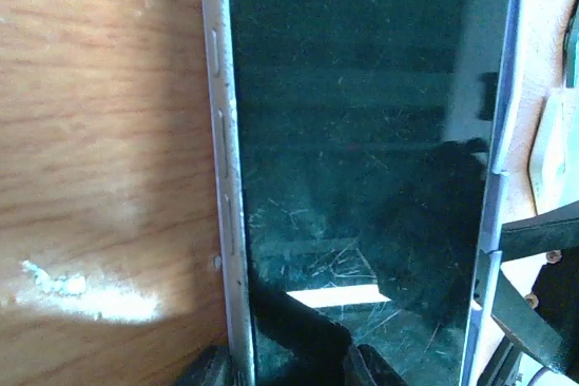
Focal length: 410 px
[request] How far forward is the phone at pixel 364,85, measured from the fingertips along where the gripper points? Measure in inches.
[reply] 0.6 inches
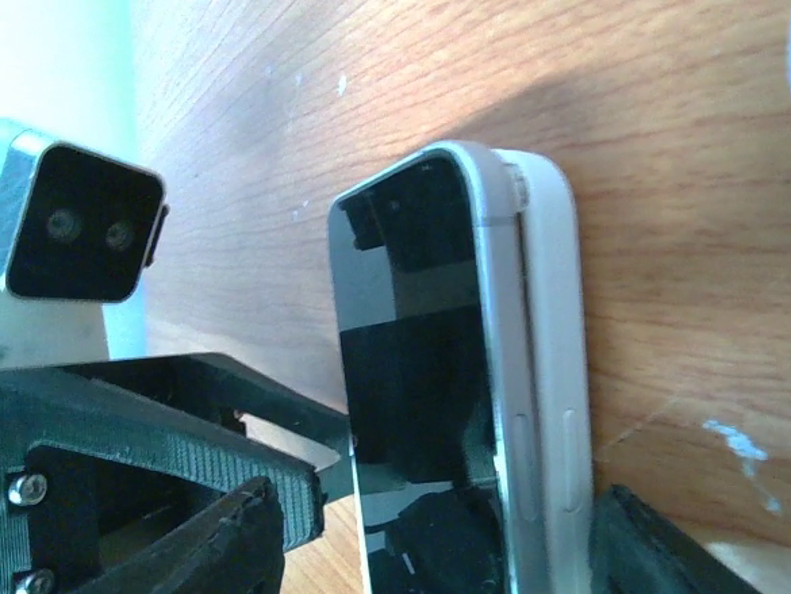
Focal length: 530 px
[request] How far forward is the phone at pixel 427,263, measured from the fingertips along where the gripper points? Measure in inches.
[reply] 0.8 inches
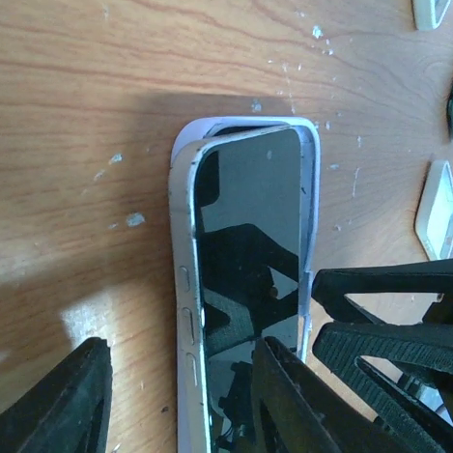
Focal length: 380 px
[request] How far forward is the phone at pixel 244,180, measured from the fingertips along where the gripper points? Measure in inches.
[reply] 1.4 inches
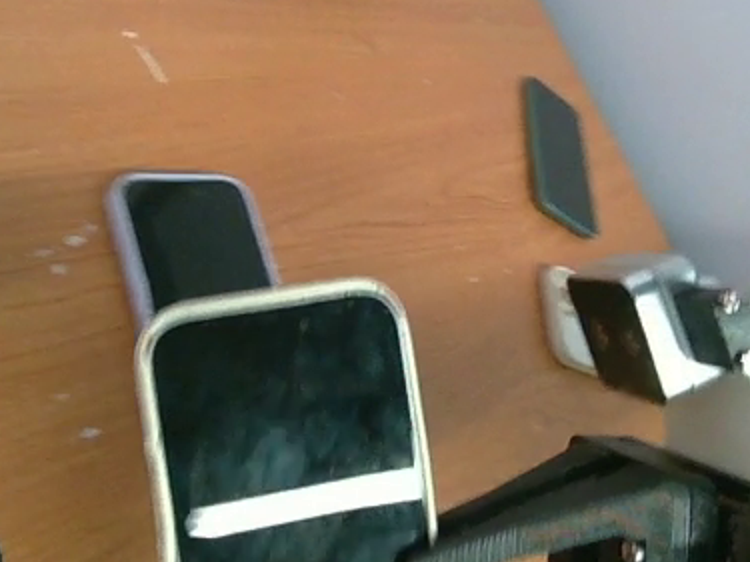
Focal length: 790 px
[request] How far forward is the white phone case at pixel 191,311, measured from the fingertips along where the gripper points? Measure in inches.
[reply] 4.4 inches
